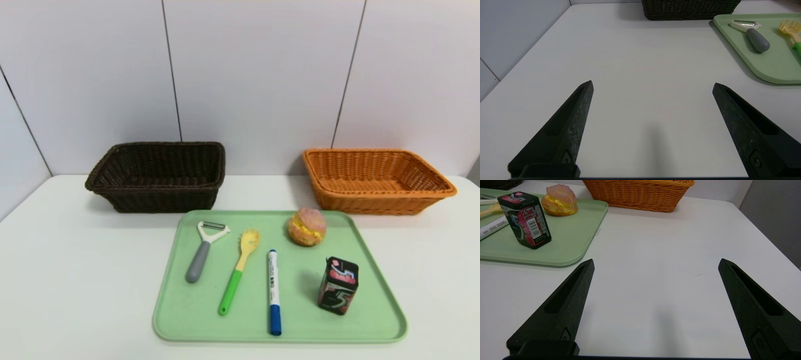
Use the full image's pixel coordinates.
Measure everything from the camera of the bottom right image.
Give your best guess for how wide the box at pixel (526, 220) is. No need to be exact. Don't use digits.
six centimetres

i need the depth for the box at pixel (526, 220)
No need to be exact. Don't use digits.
twenty-four centimetres

